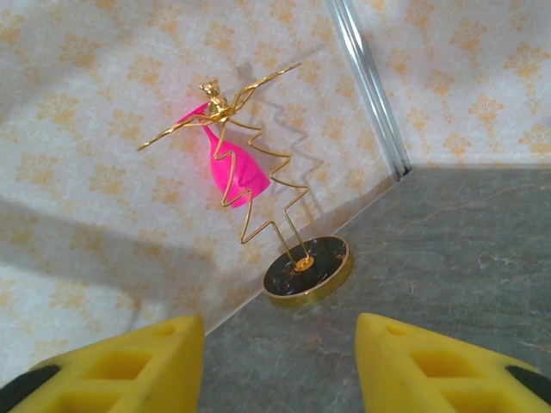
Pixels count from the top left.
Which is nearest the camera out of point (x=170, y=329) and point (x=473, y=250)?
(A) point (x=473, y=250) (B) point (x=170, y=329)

B

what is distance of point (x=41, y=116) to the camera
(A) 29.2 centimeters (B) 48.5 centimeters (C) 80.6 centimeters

B

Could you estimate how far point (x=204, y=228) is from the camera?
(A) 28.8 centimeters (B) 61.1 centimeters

B

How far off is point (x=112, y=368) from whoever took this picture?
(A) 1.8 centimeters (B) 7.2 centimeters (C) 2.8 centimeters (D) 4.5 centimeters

B

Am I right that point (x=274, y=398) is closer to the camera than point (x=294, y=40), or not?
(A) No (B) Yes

B

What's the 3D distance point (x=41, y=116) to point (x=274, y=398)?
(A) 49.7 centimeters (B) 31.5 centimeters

A

